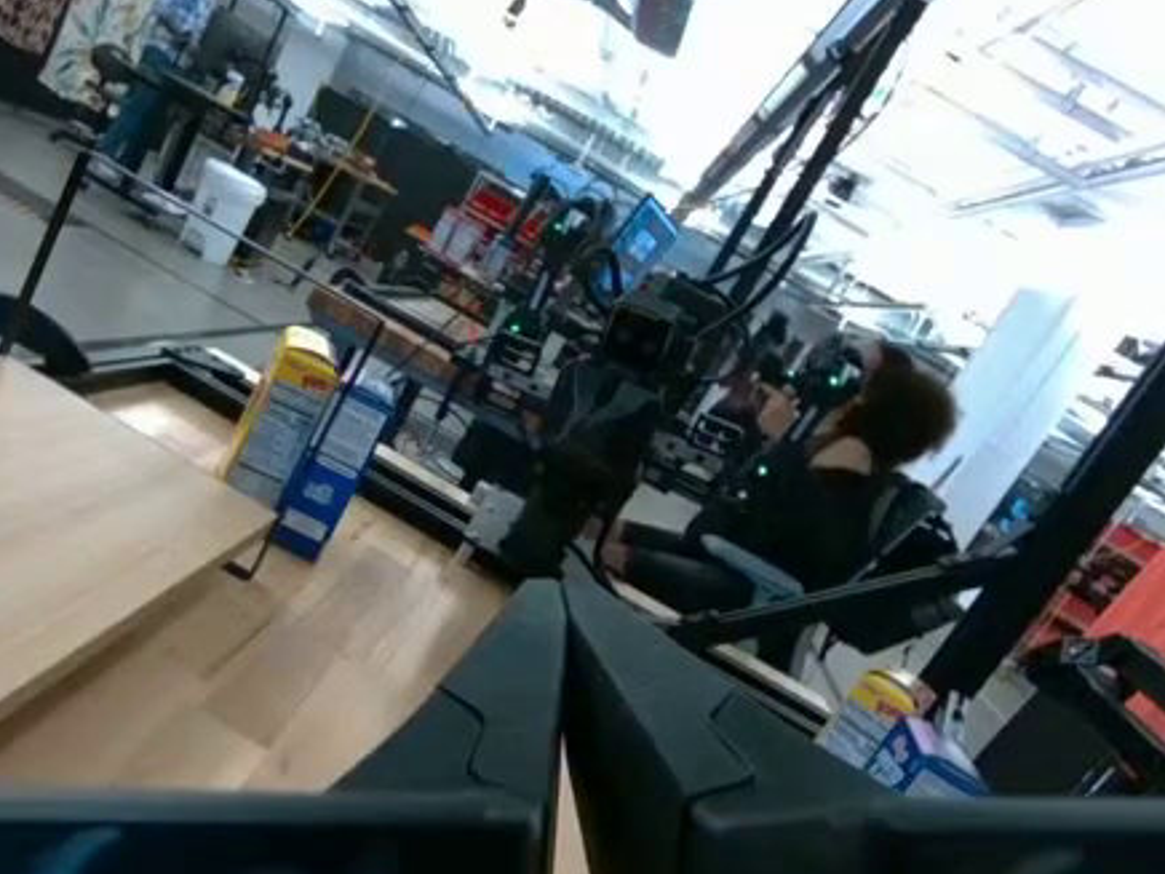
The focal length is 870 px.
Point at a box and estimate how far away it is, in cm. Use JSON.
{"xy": [319, 493], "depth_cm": 58.7}
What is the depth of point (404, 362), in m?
1.782
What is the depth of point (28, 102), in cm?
547.4
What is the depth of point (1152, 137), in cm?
390.3
